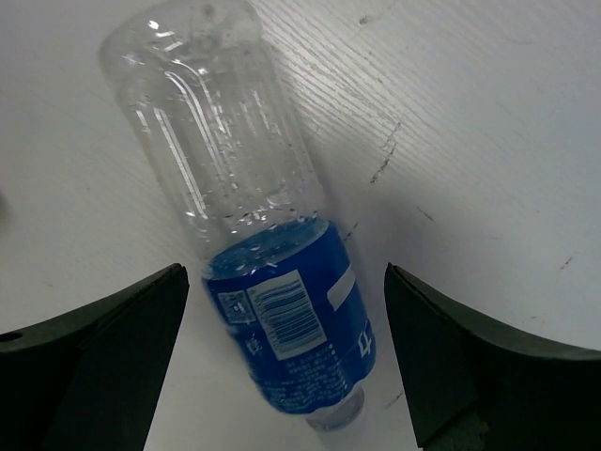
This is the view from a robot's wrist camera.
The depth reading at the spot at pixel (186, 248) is 8.2 in.
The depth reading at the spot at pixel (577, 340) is 7.8 in.
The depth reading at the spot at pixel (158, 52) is 7.2 in.
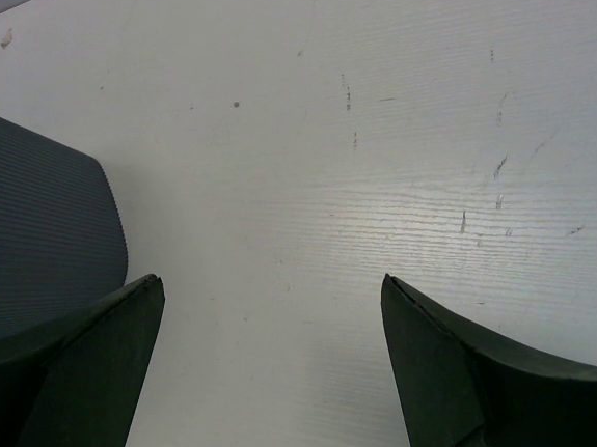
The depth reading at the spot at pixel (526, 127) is 10.7 in.
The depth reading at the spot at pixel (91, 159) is 18.0 in.
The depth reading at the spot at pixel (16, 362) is 2.7 in.
